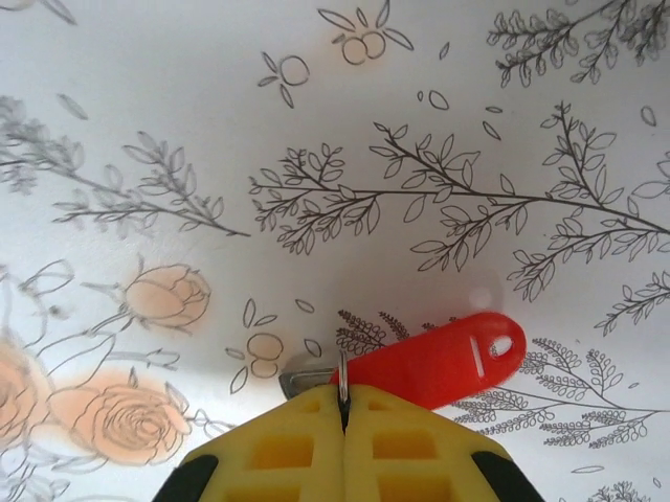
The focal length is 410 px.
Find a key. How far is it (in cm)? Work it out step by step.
Location: (434, 360)
Edge pixels: (426, 330), (453, 402)
Size in the image = √((453 - 426)² + (402 - 330)²) = 77 px
Real size ≈ 2.1 cm
Distance from the camera = focal length · real size / size in the image = 410 · 2.1 / 77 = 11.2 cm
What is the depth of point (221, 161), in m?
0.086
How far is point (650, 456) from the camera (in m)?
0.132
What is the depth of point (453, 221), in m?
0.096
